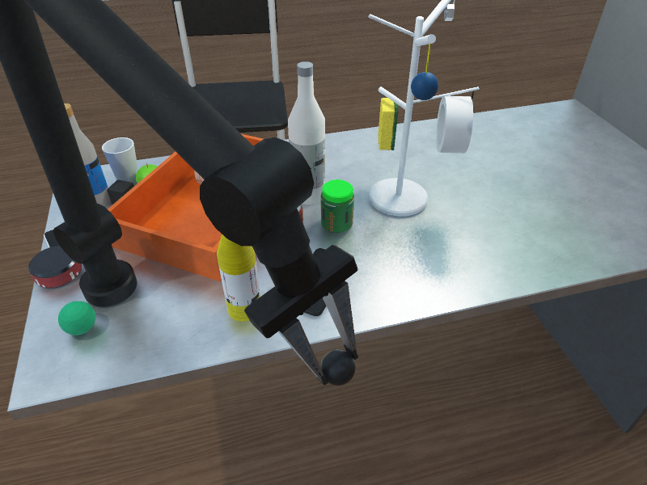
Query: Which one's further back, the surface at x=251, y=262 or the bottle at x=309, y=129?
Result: The bottle at x=309, y=129.
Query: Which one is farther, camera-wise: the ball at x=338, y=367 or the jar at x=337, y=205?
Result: The jar.
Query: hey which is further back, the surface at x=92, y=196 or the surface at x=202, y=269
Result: The surface at x=202, y=269.
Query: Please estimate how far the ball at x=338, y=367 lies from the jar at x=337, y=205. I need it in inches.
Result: 18.0 inches.
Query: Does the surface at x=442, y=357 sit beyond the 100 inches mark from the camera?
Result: No.
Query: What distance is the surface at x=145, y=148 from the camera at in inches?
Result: 108.9 inches.
